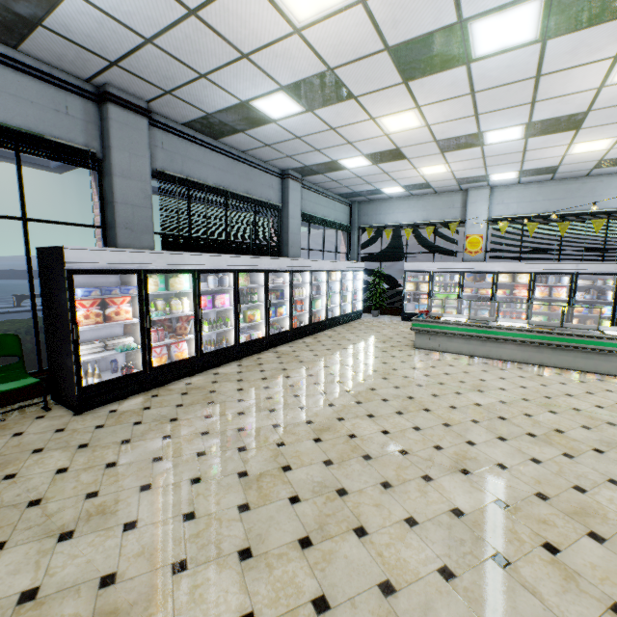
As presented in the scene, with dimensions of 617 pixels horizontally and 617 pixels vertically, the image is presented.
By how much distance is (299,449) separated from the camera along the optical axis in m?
3.50

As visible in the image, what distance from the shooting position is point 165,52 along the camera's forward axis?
14.1 ft

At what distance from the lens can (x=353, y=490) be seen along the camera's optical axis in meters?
2.87

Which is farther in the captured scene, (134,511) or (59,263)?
(59,263)

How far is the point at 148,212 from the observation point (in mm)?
5805

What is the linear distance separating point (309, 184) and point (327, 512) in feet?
33.6

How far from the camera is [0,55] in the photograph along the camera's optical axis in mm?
4137

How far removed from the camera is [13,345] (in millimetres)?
4219

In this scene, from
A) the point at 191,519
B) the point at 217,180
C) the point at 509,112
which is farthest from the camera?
the point at 217,180

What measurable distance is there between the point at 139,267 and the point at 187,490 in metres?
3.41

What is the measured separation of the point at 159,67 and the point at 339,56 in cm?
270

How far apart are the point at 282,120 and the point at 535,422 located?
6.79m

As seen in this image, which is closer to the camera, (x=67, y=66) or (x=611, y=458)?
(x=611, y=458)

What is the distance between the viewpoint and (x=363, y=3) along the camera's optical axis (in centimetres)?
347

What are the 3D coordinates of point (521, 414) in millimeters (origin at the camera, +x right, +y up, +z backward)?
(3052, -1516, -4430)

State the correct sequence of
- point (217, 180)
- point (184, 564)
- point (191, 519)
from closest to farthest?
point (184, 564)
point (191, 519)
point (217, 180)

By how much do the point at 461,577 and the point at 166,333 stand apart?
208 inches

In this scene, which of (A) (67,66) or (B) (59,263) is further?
(A) (67,66)

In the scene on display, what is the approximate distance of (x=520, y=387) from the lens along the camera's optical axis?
545 centimetres

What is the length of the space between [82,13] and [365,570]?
6308 millimetres

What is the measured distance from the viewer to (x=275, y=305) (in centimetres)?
849

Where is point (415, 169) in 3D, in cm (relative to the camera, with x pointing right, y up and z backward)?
(321, 416, -921)

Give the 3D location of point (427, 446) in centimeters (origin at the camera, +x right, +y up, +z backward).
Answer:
(138, -161, -359)
